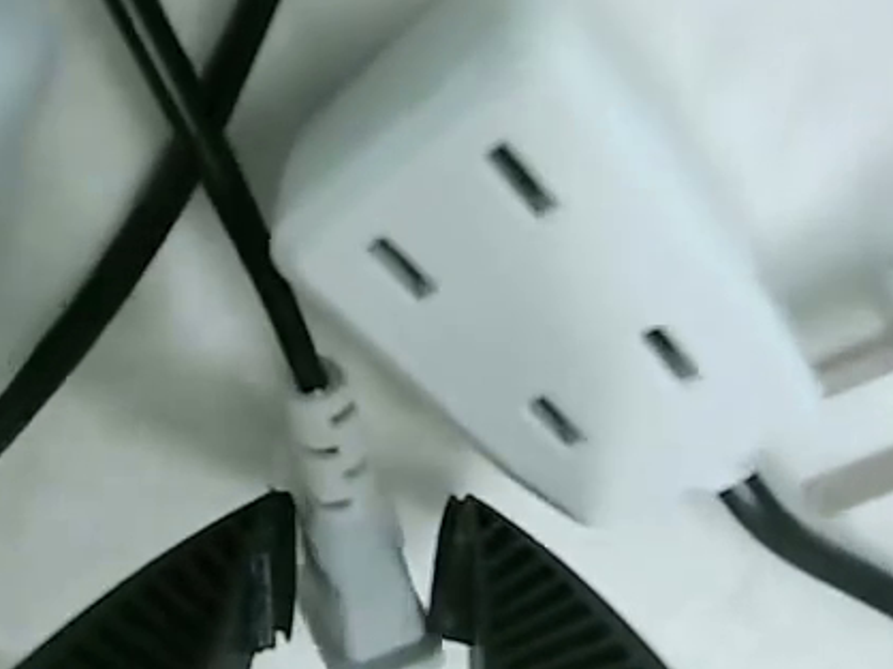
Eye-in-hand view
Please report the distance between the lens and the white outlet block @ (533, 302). ~8.6 centimetres
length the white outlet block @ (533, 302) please ~5.5 centimetres
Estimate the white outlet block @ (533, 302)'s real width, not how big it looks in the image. ~3.2 centimetres
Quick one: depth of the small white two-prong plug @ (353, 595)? ~12.2 centimetres
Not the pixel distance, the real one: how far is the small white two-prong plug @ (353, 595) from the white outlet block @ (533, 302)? ~5.1 centimetres
